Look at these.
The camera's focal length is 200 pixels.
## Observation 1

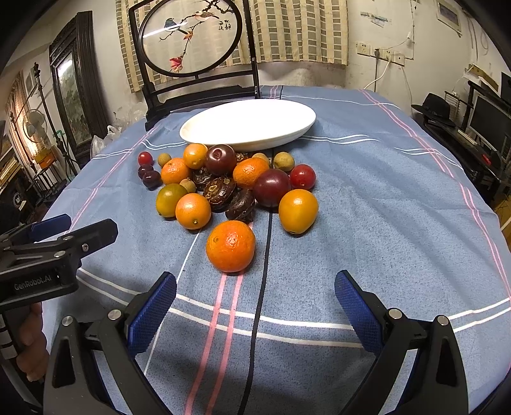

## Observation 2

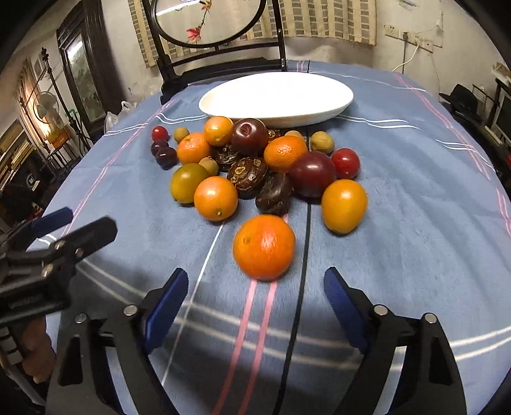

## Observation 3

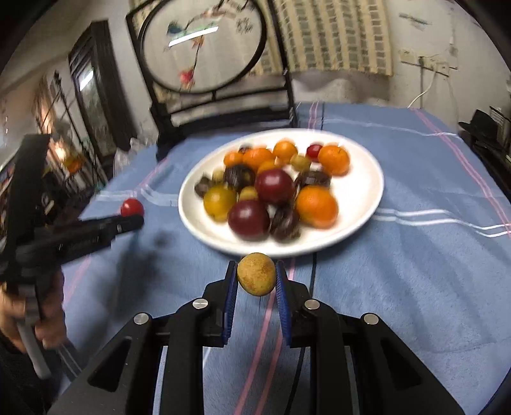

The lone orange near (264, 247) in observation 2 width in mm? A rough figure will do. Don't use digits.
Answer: Forty millimetres
